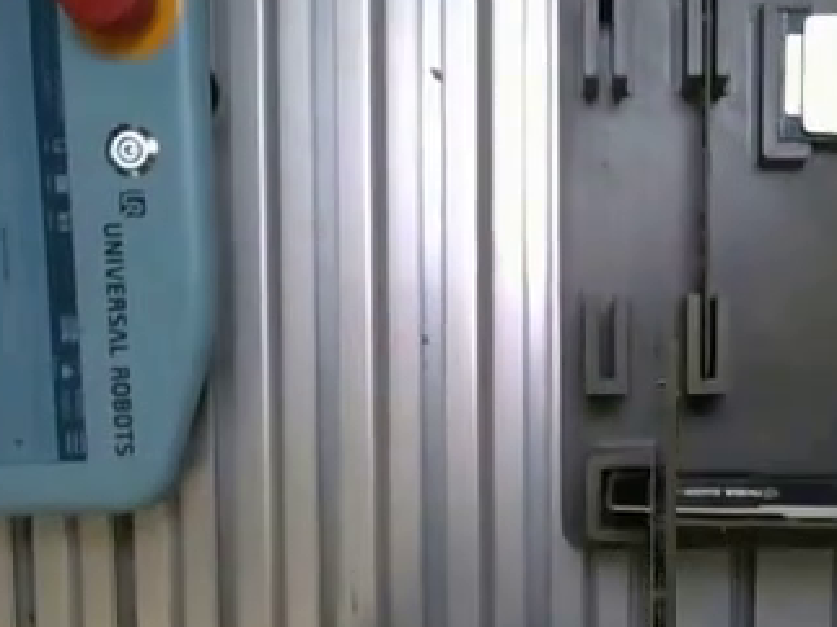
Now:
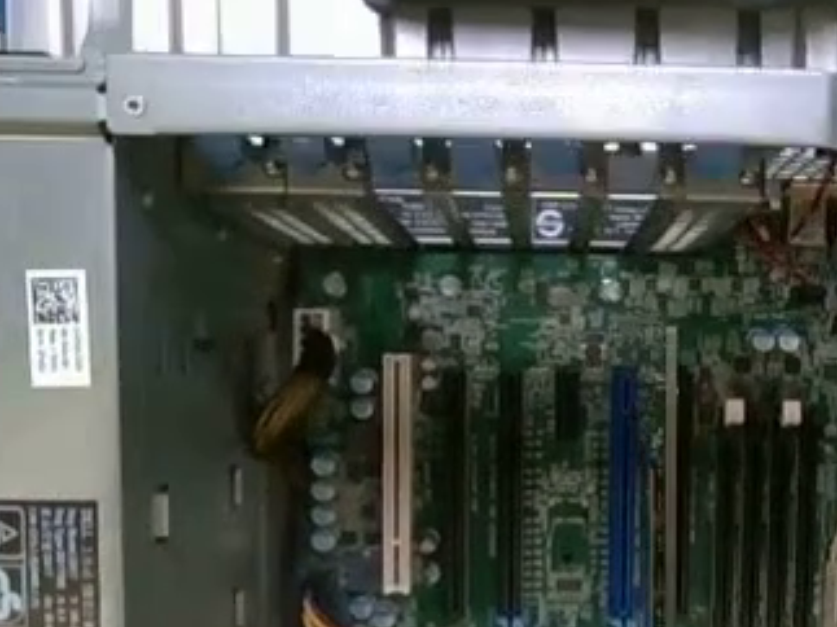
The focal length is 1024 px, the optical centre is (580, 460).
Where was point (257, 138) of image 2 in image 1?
out of view
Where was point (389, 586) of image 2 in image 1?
out of view
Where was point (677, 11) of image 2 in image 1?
out of view
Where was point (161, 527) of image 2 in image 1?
out of view
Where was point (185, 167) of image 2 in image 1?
out of view
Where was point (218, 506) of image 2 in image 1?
out of view
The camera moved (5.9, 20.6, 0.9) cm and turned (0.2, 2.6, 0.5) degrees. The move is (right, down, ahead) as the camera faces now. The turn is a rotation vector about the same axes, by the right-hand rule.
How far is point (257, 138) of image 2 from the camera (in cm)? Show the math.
Same point in image 1: out of view, so can't triangulate
Depth by eye ≈ 22.6 cm
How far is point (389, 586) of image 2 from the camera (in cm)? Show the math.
Same point in image 1: out of view, so can't triangulate
Depth by eye ≈ 36.5 cm
